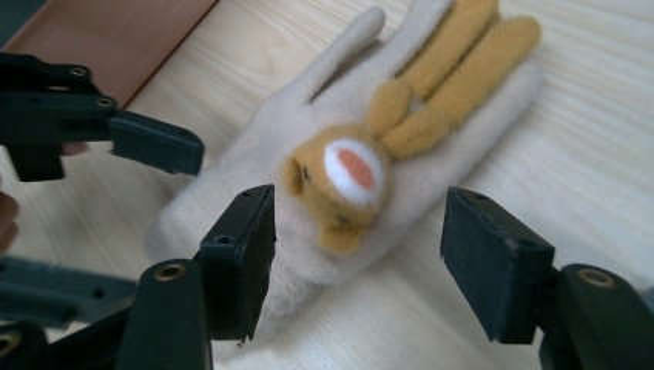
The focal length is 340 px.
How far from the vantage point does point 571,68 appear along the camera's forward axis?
0.155 m

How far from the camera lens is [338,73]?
161mm

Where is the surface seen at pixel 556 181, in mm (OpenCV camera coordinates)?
(97, -2, 141)

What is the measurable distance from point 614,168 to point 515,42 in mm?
66

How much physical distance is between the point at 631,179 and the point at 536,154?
0.034m

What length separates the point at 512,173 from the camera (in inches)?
5.82

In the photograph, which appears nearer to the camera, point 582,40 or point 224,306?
point 224,306

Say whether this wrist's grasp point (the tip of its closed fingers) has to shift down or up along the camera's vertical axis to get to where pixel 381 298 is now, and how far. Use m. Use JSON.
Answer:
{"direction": "down", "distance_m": 0.044}

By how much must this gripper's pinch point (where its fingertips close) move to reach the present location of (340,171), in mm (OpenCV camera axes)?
(-4, -11, 2)

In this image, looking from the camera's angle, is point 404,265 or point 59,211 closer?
point 404,265

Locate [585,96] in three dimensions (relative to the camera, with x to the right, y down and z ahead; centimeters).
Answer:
(11.6, -4.0, 14.9)

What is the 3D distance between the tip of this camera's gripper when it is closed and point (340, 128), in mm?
33

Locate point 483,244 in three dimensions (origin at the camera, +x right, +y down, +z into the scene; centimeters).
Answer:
(3.7, 1.4, 7.8)

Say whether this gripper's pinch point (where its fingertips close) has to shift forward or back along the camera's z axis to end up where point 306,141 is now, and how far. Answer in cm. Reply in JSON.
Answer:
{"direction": "forward", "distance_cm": 3.0}

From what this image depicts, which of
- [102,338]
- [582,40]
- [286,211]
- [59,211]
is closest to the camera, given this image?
[102,338]

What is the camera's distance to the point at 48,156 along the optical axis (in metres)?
0.149

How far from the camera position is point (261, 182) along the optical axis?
14.5 cm

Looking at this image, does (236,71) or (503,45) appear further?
(236,71)

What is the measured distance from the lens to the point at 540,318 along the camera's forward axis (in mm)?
68

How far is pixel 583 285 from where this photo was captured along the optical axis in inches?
2.41

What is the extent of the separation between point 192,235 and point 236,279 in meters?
0.081

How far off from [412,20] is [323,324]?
14.5 cm

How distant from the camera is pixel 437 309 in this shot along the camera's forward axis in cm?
14.0

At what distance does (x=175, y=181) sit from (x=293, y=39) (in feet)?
0.387

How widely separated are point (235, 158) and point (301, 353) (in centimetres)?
9.5

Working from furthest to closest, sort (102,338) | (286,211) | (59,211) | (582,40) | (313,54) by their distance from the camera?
(59,211), (313,54), (582,40), (286,211), (102,338)

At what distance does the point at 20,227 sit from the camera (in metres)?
0.242
